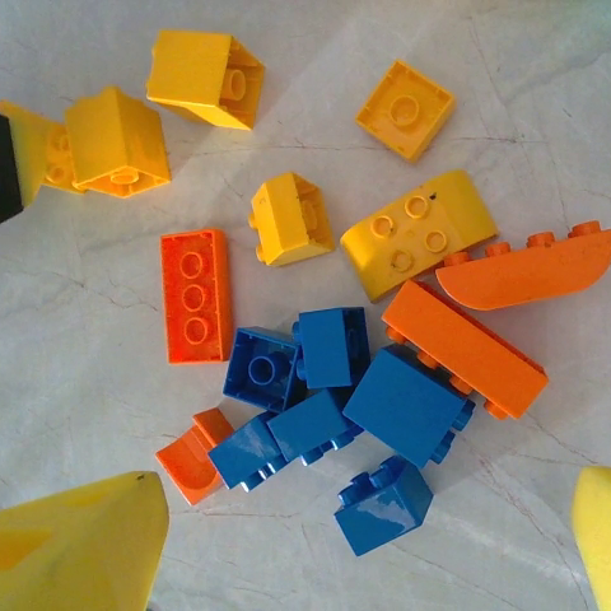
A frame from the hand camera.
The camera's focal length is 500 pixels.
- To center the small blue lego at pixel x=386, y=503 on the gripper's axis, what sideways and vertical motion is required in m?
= right: 0.009, then down: 0.083
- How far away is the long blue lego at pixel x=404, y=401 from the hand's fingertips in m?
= 0.101
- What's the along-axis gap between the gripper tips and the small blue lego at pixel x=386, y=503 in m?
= 0.074
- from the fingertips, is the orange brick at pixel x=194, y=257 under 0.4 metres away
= yes
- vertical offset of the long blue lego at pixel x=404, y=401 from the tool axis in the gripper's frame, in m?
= down: 0.045
